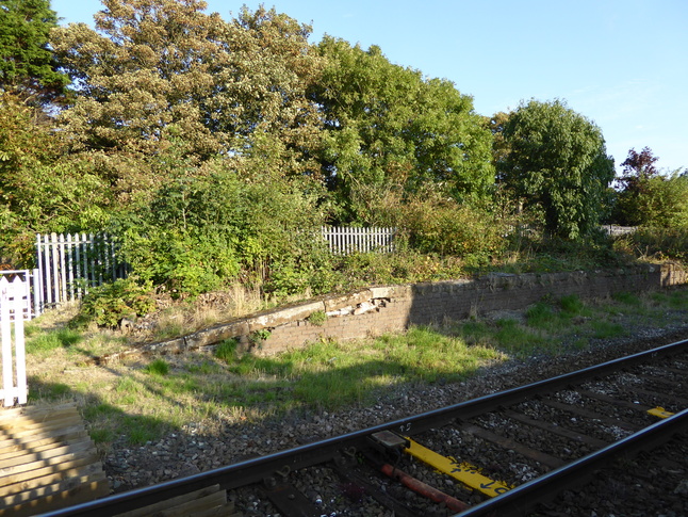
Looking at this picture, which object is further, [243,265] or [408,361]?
[243,265]

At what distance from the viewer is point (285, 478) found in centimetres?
361

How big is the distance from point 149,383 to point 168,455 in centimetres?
193

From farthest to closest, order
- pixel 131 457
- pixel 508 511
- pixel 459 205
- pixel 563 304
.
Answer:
pixel 459 205 > pixel 563 304 > pixel 131 457 > pixel 508 511

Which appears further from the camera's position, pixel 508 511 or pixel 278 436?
pixel 278 436

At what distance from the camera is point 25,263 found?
1046cm

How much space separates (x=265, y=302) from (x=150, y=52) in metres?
14.3

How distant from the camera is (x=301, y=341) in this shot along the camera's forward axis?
309 inches

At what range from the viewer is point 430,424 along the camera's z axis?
455 cm

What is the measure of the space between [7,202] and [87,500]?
11.8 meters

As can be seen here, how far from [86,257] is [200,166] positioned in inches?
289

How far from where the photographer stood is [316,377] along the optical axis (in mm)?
6125

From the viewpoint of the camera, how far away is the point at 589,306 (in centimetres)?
1162

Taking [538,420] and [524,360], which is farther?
[524,360]

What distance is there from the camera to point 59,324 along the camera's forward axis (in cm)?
846

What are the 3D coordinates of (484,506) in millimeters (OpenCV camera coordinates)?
(894, 1583, 2957)

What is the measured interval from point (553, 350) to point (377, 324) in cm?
308

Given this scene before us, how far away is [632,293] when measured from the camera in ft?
44.5

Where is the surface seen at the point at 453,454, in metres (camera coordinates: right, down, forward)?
(0.96, 1.72, 4.07)

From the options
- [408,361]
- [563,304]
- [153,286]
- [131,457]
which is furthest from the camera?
[563,304]

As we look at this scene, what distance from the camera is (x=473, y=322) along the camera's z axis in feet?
31.4

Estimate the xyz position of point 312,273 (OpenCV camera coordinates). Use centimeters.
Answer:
(-64, 30, 945)

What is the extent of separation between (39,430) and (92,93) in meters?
18.5
